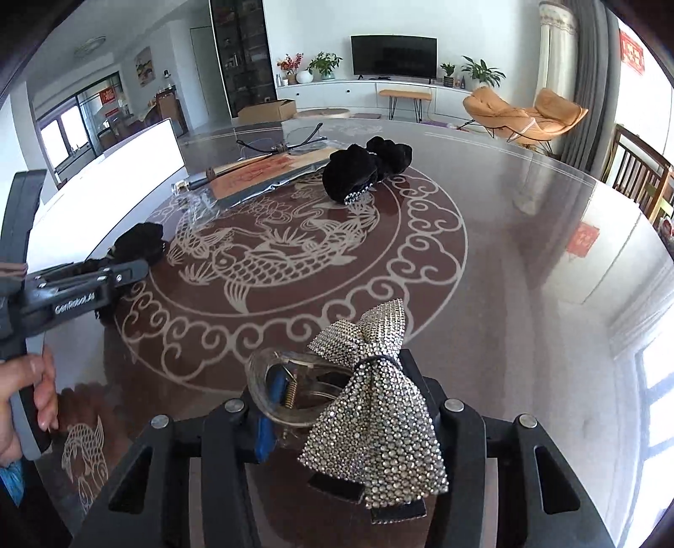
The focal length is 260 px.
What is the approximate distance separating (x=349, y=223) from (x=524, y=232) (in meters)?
0.141

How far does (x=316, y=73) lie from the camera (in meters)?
2.125

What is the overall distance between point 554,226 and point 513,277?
0.096m

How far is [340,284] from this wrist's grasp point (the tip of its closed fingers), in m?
0.044

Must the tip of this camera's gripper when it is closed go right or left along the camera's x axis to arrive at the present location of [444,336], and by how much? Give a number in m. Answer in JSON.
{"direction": "right", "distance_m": 0.053}

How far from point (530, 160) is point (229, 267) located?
38.3cm

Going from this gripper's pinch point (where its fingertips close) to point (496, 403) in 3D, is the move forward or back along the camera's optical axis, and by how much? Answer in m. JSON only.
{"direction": "back", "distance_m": 0.036}

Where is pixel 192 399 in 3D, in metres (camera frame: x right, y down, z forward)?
(-0.075, 0.060, 0.113)

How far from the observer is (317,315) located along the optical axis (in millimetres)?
140

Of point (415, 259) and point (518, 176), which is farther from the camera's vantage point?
point (518, 176)

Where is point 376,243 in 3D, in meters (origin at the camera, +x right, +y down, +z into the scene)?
(0.027, -0.028, 0.176)

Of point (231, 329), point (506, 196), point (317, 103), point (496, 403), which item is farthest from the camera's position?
point (317, 103)

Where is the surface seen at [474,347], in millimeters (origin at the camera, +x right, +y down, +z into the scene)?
(68, 31, 114)

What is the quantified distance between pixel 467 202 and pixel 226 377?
22.3 cm

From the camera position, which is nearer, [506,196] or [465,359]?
[465,359]

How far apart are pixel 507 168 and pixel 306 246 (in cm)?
25.9

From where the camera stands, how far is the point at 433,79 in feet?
5.728

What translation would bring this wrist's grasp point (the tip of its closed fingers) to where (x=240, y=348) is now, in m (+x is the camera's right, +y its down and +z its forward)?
(-0.053, -0.002, 0.003)

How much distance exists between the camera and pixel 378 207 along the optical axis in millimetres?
206

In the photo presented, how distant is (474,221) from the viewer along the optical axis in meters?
0.182

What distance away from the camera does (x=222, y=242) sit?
202mm

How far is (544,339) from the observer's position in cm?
10.7

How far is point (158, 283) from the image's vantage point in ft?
0.592

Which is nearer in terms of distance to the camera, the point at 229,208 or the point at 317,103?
the point at 229,208

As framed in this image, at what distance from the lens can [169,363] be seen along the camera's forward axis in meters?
0.130

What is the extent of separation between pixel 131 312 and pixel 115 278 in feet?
0.120

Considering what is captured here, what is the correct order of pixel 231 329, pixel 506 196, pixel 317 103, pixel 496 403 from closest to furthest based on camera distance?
pixel 496 403 → pixel 231 329 → pixel 506 196 → pixel 317 103
